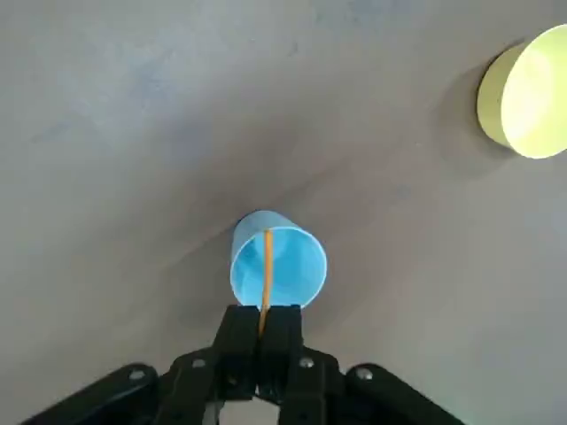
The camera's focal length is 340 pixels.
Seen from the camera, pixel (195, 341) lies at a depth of 36 cm.
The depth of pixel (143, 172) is 29 cm.
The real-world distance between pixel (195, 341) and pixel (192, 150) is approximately 20 cm.
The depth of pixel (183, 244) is 32 cm.
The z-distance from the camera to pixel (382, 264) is 39 cm.
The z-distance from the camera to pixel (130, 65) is 27 cm.
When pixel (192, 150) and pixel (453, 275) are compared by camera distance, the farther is pixel (453, 275).
